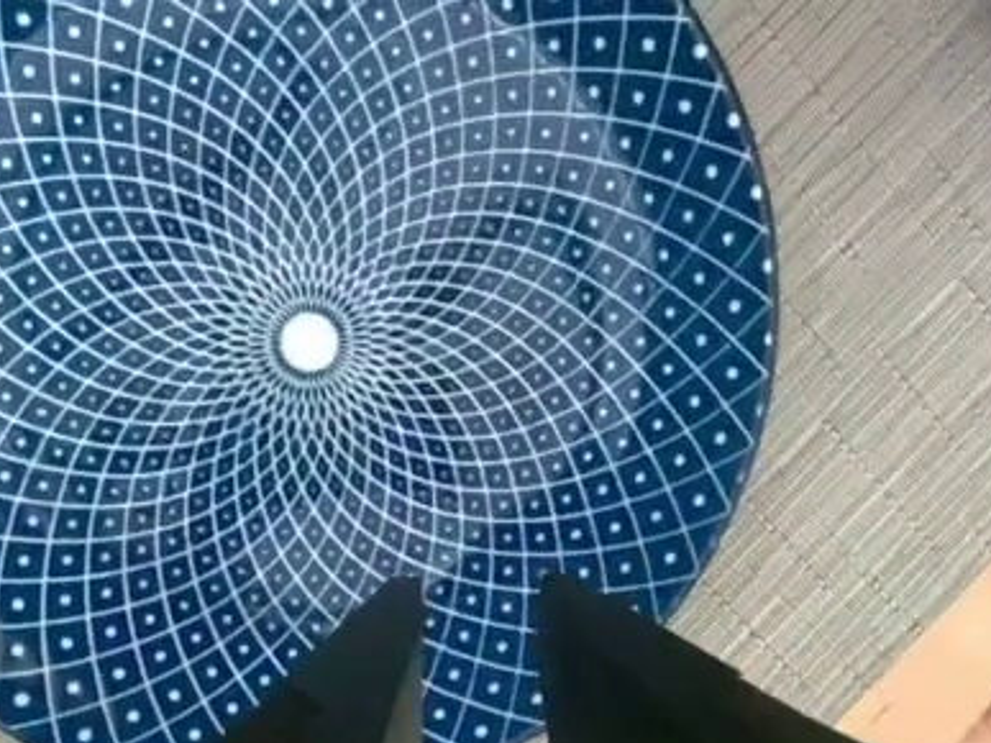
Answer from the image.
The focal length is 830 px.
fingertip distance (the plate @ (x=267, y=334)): 10cm
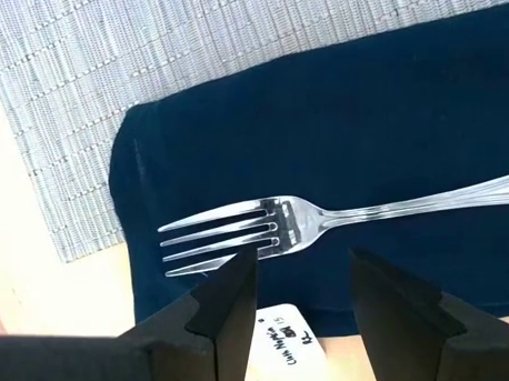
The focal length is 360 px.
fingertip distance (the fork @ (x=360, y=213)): 6cm
